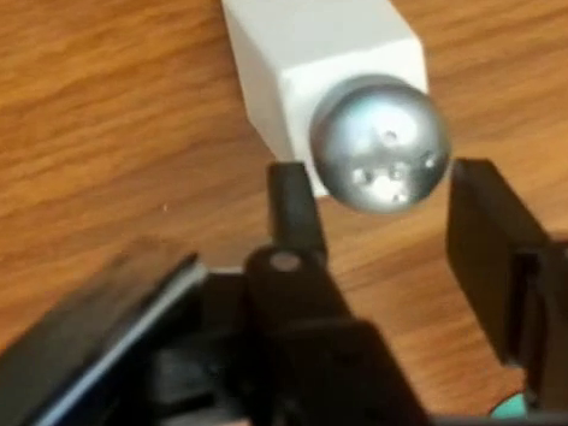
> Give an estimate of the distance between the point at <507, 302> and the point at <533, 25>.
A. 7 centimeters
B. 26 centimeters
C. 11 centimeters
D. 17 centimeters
C.
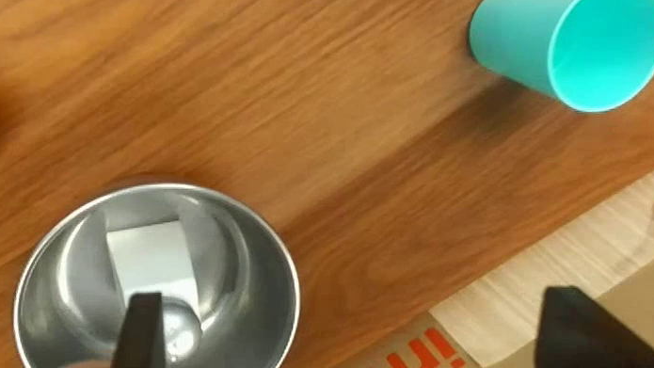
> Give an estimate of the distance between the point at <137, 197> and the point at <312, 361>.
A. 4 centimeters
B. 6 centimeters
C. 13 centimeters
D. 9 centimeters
C.
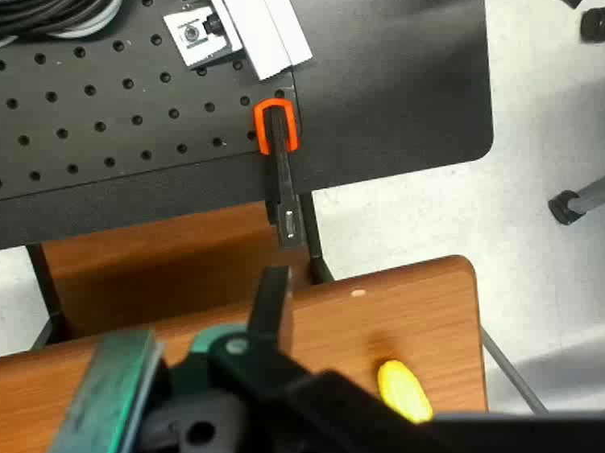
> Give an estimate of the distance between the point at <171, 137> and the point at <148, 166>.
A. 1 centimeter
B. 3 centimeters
B.
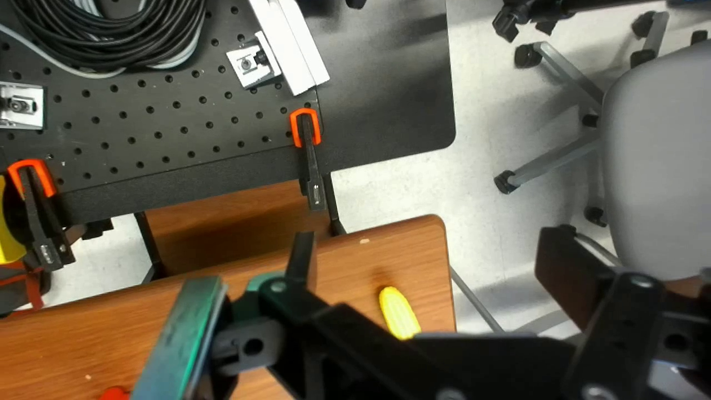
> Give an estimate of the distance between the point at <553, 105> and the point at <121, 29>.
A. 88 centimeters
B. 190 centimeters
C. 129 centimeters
C.
